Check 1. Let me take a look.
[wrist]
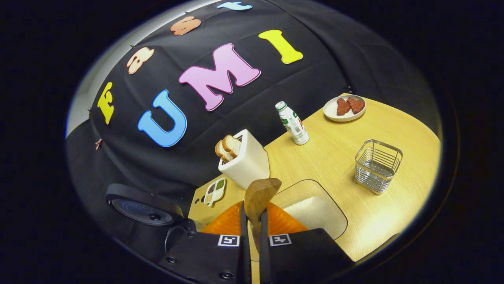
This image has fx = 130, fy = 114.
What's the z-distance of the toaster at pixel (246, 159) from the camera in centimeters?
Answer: 39.4 centimeters
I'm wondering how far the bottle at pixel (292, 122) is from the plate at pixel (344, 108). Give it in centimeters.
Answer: 28.6 centimeters
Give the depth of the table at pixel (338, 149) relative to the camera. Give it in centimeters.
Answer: 34.6 centimeters
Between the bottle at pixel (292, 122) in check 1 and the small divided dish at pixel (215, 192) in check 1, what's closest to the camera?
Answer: the bottle
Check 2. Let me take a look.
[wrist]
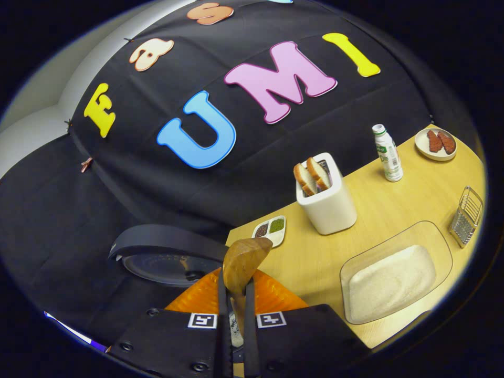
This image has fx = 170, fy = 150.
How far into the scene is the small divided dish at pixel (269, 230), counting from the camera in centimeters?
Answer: 63.2 centimeters
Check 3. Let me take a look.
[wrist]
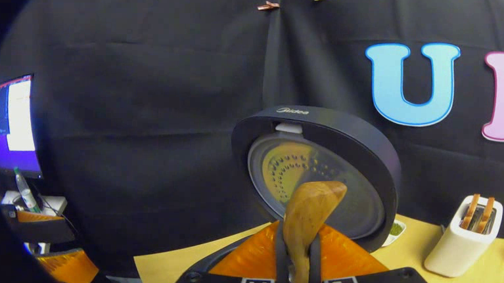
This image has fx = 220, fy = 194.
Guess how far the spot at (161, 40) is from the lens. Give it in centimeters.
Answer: 66.6 centimeters
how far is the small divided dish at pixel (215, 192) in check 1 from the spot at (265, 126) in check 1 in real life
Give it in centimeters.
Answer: 47.9 centimeters
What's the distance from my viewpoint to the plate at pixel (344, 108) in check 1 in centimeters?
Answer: 43.0 centimeters
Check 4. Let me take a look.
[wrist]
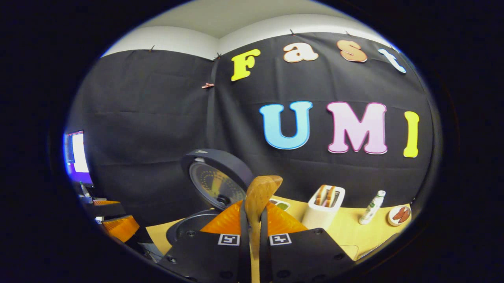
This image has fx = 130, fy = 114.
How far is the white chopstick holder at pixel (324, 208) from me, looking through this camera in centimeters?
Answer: 34.7 centimeters
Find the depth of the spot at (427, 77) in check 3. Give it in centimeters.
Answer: 45.8 centimeters
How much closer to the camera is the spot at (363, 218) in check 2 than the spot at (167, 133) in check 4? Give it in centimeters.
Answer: 31.6 centimeters
